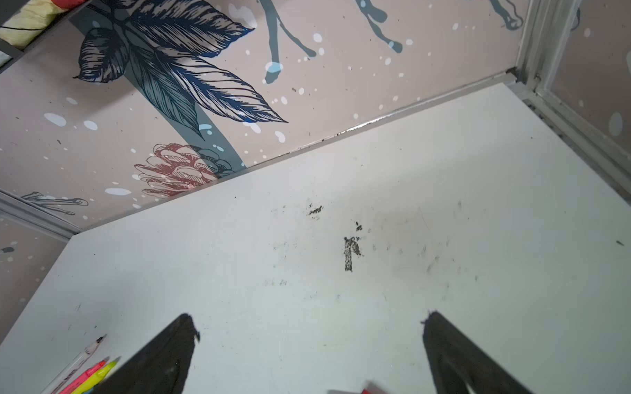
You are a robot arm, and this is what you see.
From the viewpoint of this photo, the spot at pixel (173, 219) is 20.7 inches away.
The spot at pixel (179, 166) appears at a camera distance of 21.9 inches.
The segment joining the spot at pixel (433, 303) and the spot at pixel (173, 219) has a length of 20.8 inches.
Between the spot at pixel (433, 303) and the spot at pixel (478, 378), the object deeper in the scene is the spot at pixel (433, 303).
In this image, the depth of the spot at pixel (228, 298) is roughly 14.0 inches.
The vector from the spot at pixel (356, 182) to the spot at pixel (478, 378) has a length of 12.7 inches.
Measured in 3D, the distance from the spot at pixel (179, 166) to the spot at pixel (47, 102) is 9.7 inches.
